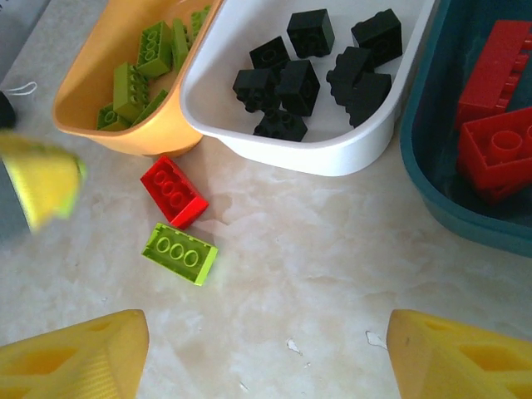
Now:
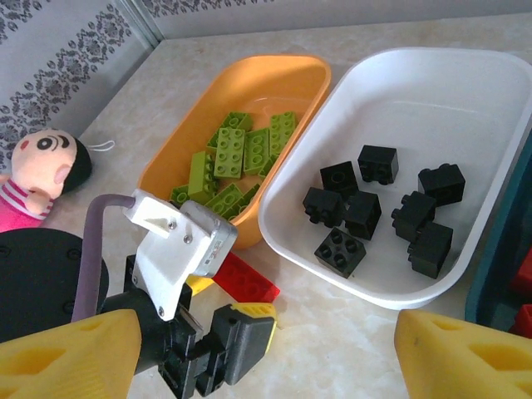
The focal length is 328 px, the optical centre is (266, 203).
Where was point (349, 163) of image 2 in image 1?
[279, 38]
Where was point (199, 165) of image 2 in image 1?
[122, 78]
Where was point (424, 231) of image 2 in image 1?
[360, 84]
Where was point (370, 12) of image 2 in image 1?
out of view
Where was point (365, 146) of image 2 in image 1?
[293, 15]
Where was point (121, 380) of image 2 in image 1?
on the gripper
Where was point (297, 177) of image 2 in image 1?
[222, 61]
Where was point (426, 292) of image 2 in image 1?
[358, 130]
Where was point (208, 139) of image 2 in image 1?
[130, 52]
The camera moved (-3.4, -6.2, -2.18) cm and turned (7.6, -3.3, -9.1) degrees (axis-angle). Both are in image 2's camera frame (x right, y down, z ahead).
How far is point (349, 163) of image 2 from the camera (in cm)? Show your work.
Match in image 1: (279, 38)
Lens distortion: small
Without the rotation = (279, 38) rotated by (-7.6, 3.3, 9.1) degrees = (318, 94)
Parallax in y = 94 − 163 = -69 px
Pixels from centre = 94 − 203 = -109 px
Depth = (focal length × move down − pixels from centre × move ahead) / parallax = (328 × (-6.2) − (-109) × (-2.18)) / (-69) = (-2033.6 − 237.62) / (-69) = -2271.22 / (-69) = 32.9 cm
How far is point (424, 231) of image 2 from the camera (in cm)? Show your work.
Match in image 1: (360, 84)
Lens distortion: small
Without the rotation = (360, 84) rotated by (-7.6, 3.3, 9.1) degrees = (391, 147)
Parallax in y = 147 − 231 = -84 px
Pixels from centre = 147 − 203 = -56 px
Depth = (focal length × move down − pixels from centre × move ahead) / parallax = (328 × (-6.2) − (-56) × (-2.18)) / (-84) = (-2033.6 − 122.08) / (-84) = -2155.68 / (-84) = 25.7 cm
